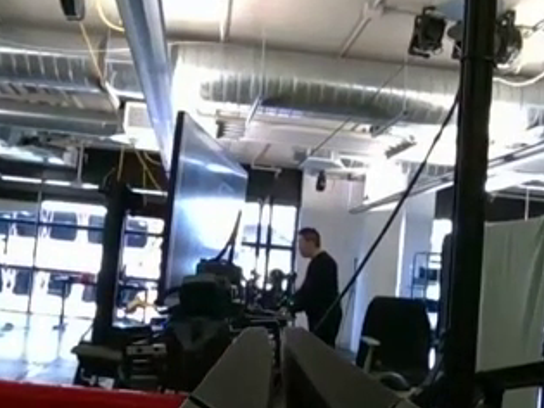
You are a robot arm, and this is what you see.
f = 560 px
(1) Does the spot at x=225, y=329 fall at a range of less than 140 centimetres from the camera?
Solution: yep
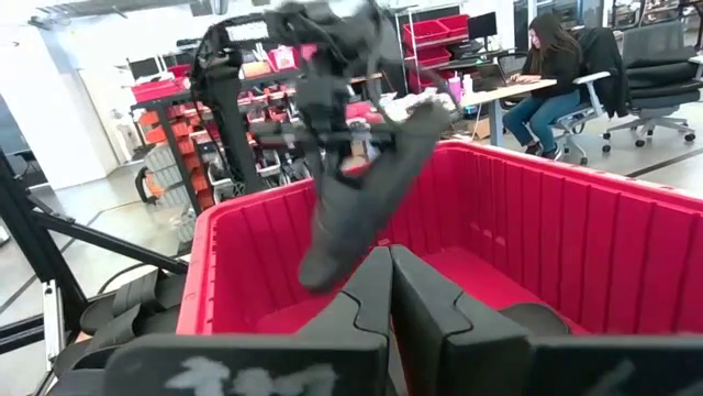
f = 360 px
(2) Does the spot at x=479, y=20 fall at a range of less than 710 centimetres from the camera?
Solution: yep
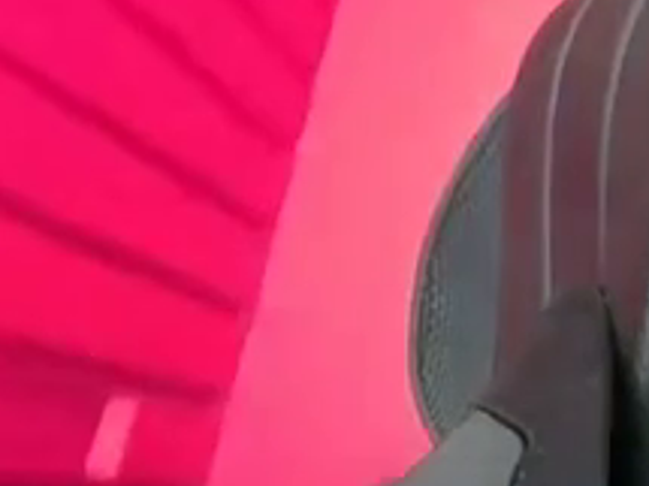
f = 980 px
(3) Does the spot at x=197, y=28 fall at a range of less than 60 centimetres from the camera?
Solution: yep
